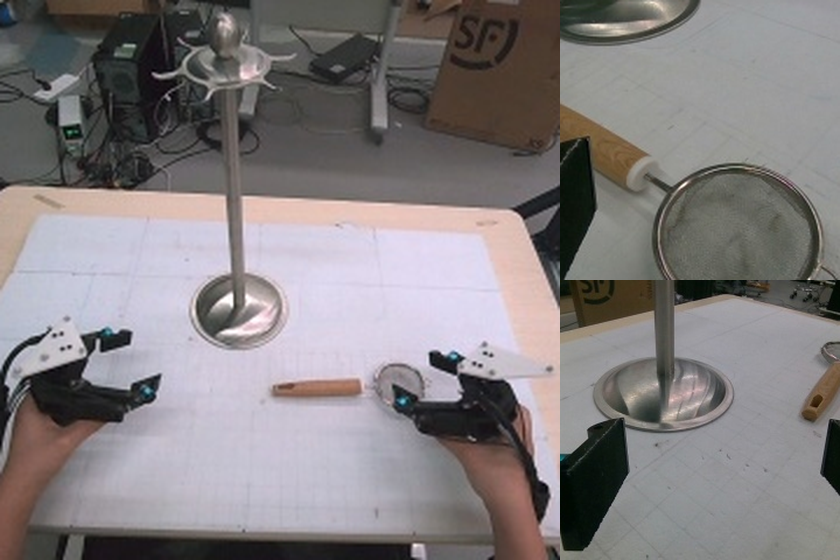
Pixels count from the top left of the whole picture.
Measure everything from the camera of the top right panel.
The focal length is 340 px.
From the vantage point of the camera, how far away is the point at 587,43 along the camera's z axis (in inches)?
10.95

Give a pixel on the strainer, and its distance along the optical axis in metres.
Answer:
(738,239), 0.155 metres

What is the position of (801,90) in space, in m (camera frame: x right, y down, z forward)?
(0.067, -0.033, 0.233)

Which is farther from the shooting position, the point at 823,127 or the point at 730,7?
the point at 730,7

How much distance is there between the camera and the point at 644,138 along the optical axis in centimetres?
20.6

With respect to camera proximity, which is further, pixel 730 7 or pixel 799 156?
pixel 730 7

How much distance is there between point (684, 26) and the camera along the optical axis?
298mm

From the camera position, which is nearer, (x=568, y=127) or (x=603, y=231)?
(x=603, y=231)

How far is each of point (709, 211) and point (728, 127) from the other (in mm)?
64

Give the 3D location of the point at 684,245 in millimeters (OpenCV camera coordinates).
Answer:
(-7, 47, 152)

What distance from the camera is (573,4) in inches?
12.60

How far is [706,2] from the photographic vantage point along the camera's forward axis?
0.327 metres

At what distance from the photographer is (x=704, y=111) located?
0.222 m

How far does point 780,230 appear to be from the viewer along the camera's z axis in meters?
0.156

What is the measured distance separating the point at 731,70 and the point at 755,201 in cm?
11.7

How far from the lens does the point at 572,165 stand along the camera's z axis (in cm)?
8.4

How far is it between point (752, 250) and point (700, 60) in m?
0.156
